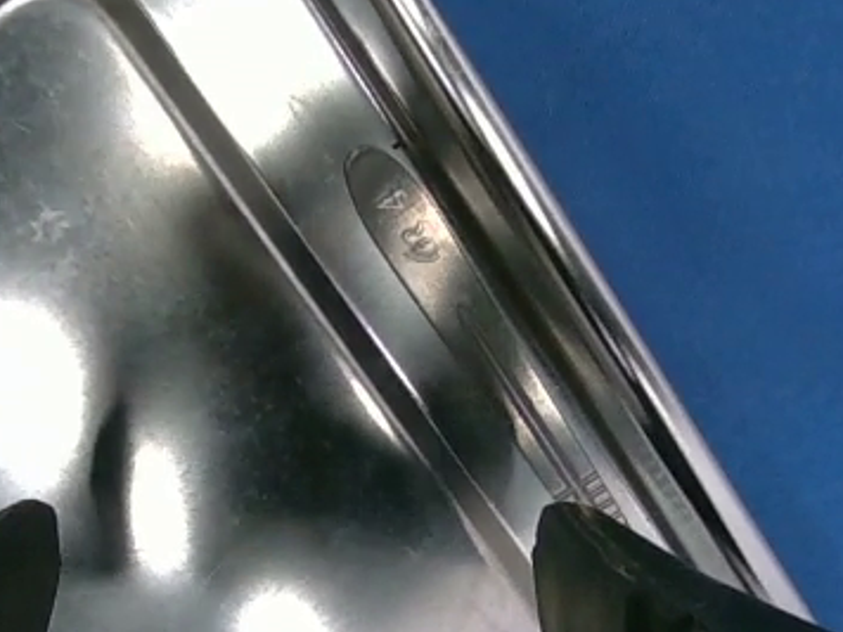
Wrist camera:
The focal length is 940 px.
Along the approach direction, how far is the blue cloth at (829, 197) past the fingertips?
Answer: Roughly 4.8 cm
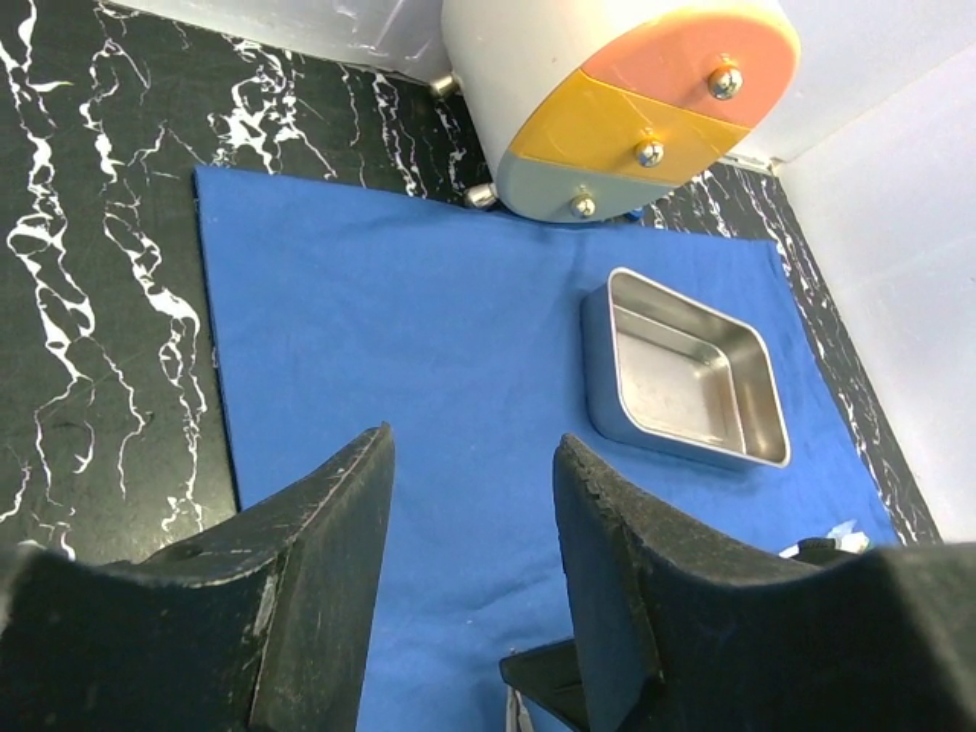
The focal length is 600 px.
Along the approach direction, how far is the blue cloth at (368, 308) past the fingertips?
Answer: Roughly 22.7 cm
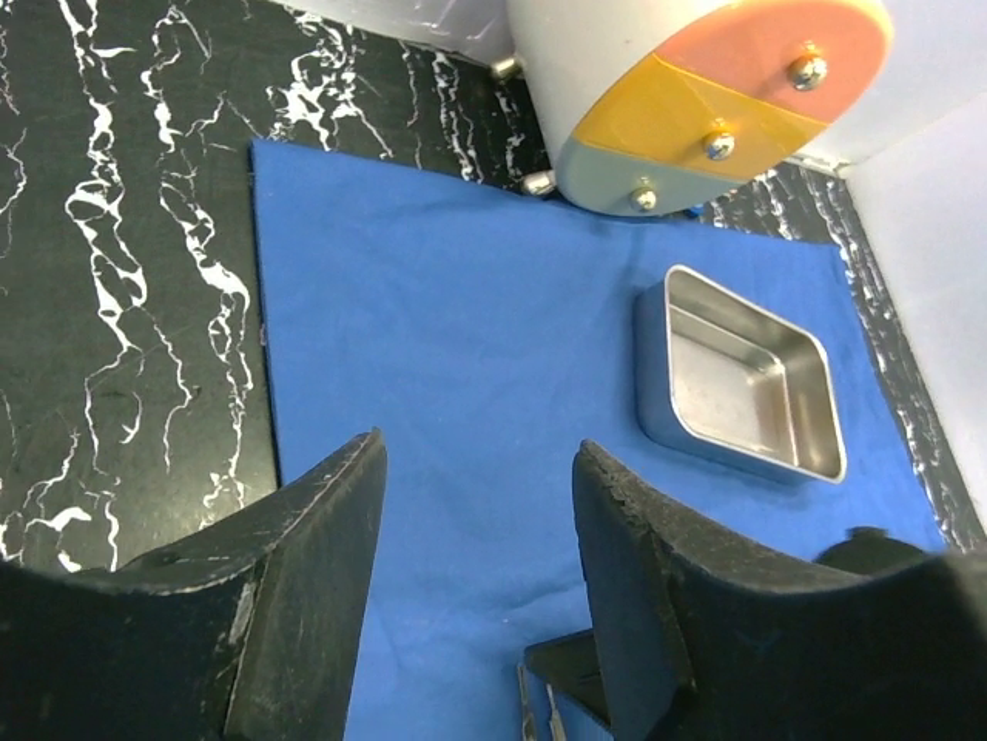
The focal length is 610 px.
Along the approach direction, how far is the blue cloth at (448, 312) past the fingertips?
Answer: Roughly 22.9 cm
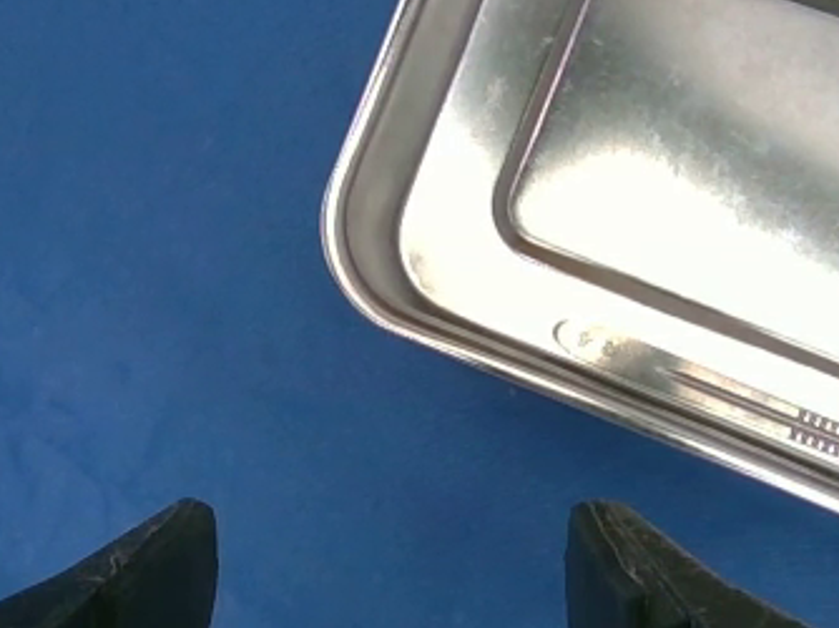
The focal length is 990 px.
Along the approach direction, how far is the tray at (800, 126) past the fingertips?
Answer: Roughly 14.5 cm
